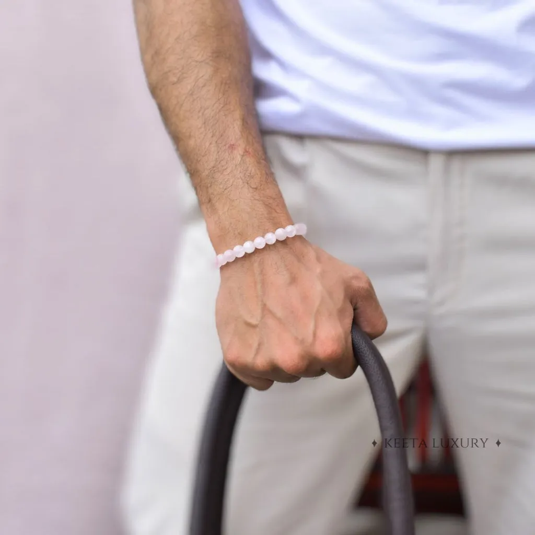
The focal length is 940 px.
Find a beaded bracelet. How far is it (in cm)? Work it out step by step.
Pixel: (260, 243)
Endpoints: (216, 260), (305, 225)
Span in the image = √((305 − 216)² + (260 − 225)²) = 96 px
True span ≈ 6.9 cm
Distance from the camera = focal length × true span / span in the image = 940 × 6.9 / 96 = 67.6 cm
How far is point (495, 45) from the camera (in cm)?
69.7
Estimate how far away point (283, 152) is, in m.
0.75
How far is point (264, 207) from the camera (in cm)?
68.7
